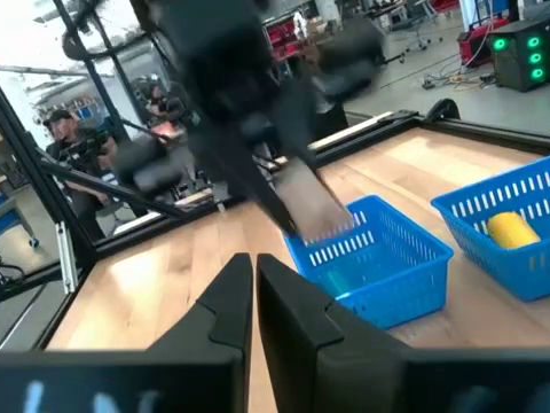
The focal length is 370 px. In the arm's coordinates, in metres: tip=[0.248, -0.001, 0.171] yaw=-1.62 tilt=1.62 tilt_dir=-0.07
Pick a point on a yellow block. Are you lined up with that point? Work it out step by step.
Yellow block: at (511, 230)
Where the gripper would land if lowered straight down: below the picture
Error right in the picture ≈ 0.193 m
Error up in the picture ≈ 0.205 m
Picture right, in the arm's axes = (cos(yaw), sin(yaw)) = (cos(-1.62), sin(-1.62)) = (-0.049, -0.999)
Picture up, in the arm's axes = (-sin(yaw), cos(yaw)) = (0.999, -0.049)
Move = error right · picture right + error up · picture up = 0.193 · (-0.049, -0.999) + 0.205 · (0.999, -0.049) = (0.195, -0.203) m
New position = tip + move = (0.248, -0.001) + (0.195, -0.203) = (0.443, -0.204) m
Distance to move = √(0.195² + (-0.203)²) = 0.281 m
Lined up (within 0.02 m)? 0.281 ≥ 0.02, so no
